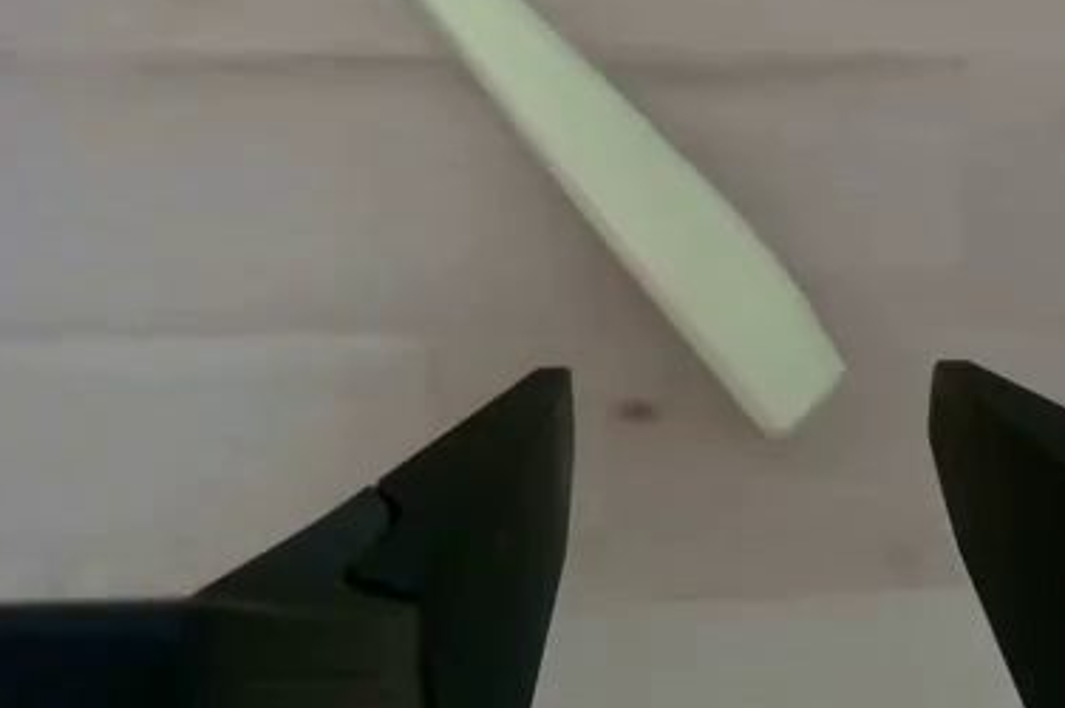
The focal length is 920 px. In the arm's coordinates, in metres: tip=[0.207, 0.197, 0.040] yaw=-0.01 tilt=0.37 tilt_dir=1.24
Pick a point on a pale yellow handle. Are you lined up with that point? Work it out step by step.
Pale yellow handle: at (718, 281)
Where the gripper would land: (694, 355)
Error right in the image ~ 0.003 m
Error up in the image ~ 0.012 m
Image right, in the arm's axes = (cos(yaw), sin(yaw)) = (cos(-0.01), sin(-0.01)) = (1.000, -0.010)
Image up, in the arm's axes = (-sin(yaw), cos(yaw)) = (0.010, 1.000)
Move = error right * image right + error up * image up = 0.003 * (1.000, -0.010) + 0.012 * (0.010, 1.000) = (0.003, 0.012) m
Goal = tip + move = (0.207, 0.197) + (0.003, 0.012) = (0.210, 0.209) m
Length of the move = sqrt(0.003**2 + 0.012**2) = 0.012 m
Lined up (within 0.02 m)? 0.012 < 0.02, so yes
